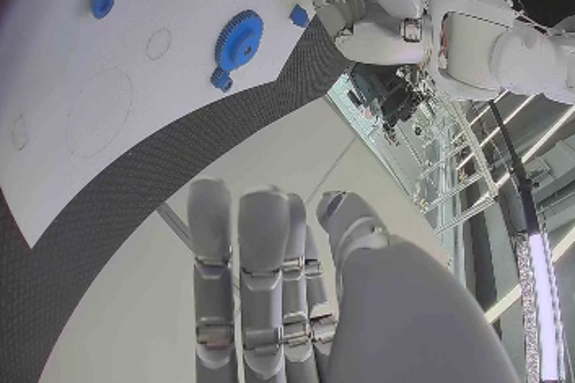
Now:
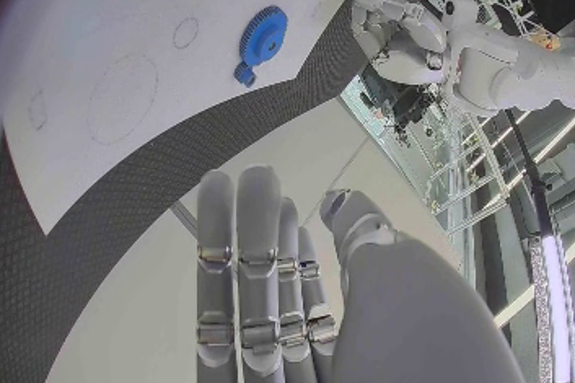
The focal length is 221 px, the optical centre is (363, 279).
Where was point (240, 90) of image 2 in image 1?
[217, 95]
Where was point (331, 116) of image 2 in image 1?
[318, 116]
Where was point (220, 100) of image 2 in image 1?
[198, 105]
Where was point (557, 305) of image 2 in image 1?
[544, 304]
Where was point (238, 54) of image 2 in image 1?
[213, 60]
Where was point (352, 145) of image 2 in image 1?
[340, 145]
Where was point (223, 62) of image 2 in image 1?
[199, 69]
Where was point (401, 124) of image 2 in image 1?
[390, 123]
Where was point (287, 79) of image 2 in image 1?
[267, 81]
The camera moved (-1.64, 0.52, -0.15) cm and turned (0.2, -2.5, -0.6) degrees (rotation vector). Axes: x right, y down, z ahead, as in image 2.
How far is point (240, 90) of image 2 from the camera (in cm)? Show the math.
Same point in image 1: (217, 95)
Lens distortion: too large to triangulate
Estimated depth: about 22.8 cm
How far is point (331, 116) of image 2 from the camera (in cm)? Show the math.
Same point in image 1: (318, 116)
Lens distortion: too large to triangulate
Estimated depth: about 129.6 cm
